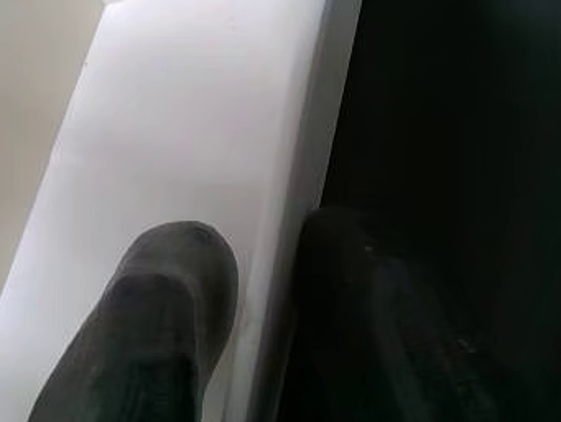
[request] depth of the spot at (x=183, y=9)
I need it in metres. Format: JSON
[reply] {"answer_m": 0.159}
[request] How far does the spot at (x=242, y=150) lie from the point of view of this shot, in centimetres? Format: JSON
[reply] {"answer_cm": 14.0}
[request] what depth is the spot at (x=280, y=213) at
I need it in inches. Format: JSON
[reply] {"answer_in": 3.4}
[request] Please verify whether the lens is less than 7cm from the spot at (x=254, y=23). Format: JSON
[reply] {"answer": false}
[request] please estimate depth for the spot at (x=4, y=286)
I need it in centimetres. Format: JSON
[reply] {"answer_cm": 13.3}
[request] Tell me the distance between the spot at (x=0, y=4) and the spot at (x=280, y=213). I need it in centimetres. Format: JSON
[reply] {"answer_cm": 8.7}
